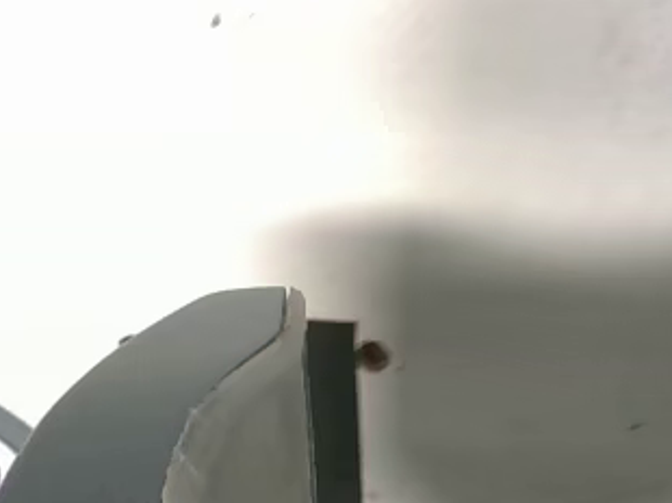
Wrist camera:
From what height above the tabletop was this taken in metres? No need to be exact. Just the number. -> 0.18
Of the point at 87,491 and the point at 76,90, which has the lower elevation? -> point at 76,90
